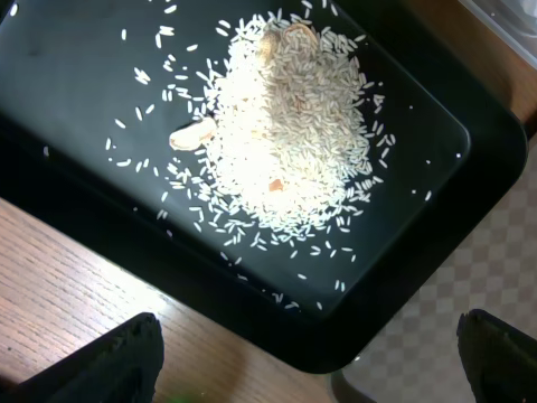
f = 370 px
L/R of the black tray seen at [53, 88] w.r.t. gripper ... Left.
